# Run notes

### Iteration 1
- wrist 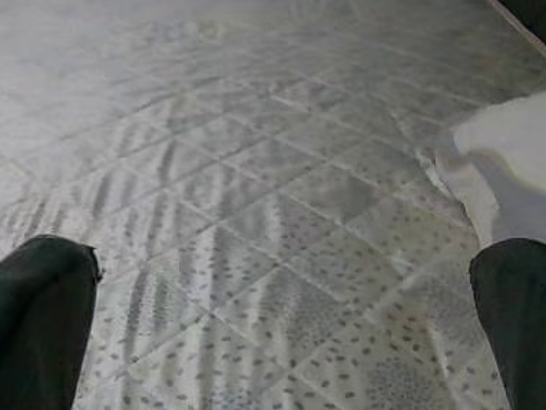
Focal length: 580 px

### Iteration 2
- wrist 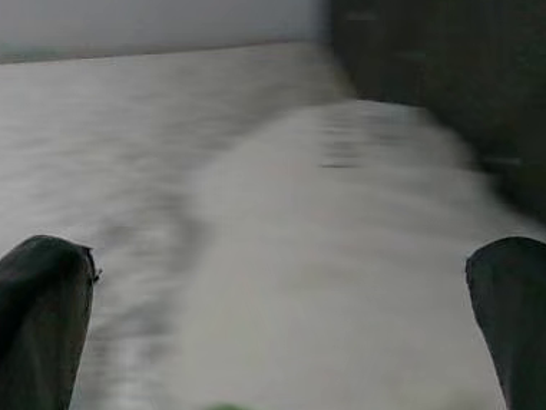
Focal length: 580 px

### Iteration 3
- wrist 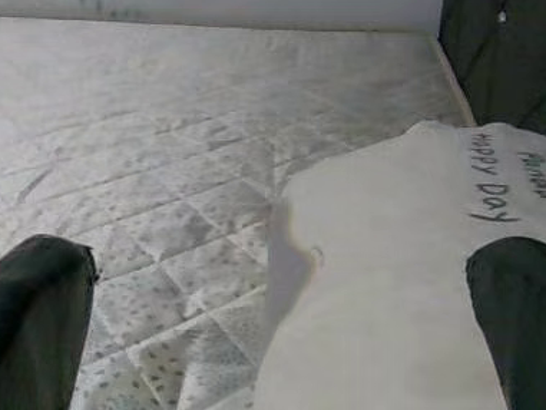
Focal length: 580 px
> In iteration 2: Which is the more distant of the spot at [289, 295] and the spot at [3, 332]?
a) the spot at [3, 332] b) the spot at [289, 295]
b) the spot at [289, 295]
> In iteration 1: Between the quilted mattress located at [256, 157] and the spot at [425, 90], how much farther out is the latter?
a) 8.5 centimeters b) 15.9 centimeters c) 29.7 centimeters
b) 15.9 centimeters
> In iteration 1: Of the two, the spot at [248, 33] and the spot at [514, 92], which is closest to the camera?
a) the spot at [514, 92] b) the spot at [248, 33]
a) the spot at [514, 92]
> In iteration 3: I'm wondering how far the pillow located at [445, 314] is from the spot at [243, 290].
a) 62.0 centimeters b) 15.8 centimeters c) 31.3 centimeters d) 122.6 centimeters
c) 31.3 centimeters
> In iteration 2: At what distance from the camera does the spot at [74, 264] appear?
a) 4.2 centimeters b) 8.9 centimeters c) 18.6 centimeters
b) 8.9 centimeters
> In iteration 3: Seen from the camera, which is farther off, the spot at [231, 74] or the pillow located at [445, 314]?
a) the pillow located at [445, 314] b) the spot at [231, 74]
b) the spot at [231, 74]
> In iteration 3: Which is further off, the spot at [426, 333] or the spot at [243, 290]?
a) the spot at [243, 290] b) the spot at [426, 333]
a) the spot at [243, 290]
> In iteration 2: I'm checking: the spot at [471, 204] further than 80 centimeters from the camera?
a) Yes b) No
b) No
